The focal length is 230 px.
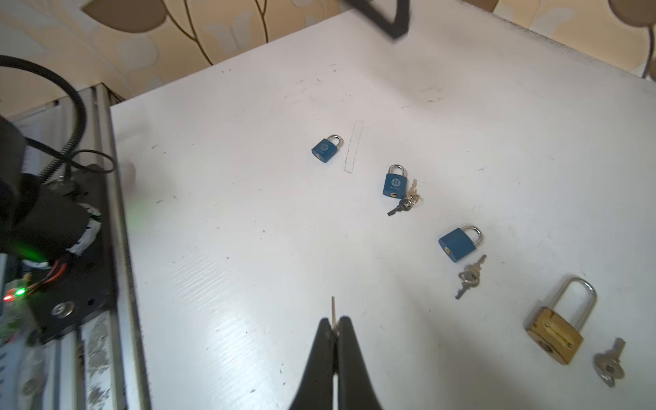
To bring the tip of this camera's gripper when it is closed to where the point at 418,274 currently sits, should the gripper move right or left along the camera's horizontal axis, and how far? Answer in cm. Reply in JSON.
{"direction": "right", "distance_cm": 8.1}

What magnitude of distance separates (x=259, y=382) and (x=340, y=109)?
1.054ft

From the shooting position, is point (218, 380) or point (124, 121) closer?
point (218, 380)

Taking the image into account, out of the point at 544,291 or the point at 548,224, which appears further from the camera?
the point at 548,224

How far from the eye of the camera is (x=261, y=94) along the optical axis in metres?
0.381

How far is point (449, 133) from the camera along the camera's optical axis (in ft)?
1.021

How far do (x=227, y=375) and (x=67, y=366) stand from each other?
5.76 inches

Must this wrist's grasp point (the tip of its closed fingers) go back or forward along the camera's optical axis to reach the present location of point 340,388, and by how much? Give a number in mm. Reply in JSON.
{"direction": "back", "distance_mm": 29}

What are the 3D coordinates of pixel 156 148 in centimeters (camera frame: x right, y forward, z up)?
(-26.2, 33.4, 6.9)

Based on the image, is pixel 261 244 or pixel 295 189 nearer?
pixel 261 244

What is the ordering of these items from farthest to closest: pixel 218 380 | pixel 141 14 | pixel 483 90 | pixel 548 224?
pixel 141 14 > pixel 483 90 > pixel 548 224 > pixel 218 380

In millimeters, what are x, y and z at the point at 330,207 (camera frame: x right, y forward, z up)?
(-7, 267, -9)

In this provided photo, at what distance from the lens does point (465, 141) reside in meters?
0.302

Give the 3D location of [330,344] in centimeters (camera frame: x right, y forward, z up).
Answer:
(-0.2, 7.7, -4.6)

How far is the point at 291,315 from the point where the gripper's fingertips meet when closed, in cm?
13.5

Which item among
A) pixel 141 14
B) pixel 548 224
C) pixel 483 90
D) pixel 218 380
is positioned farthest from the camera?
pixel 141 14

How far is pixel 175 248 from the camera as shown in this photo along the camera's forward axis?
254mm

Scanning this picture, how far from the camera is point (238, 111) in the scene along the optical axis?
14.31 inches

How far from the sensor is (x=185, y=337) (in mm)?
210

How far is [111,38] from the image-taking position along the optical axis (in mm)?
389

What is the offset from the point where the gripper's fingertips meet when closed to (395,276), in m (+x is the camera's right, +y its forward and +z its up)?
(0.058, 0.130, -0.020)

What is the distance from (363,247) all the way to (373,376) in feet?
0.339

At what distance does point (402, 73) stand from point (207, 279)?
396 mm

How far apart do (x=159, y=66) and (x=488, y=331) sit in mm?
642

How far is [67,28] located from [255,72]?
28.1 cm

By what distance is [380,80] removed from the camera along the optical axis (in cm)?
37.7

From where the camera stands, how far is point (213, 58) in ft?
1.609
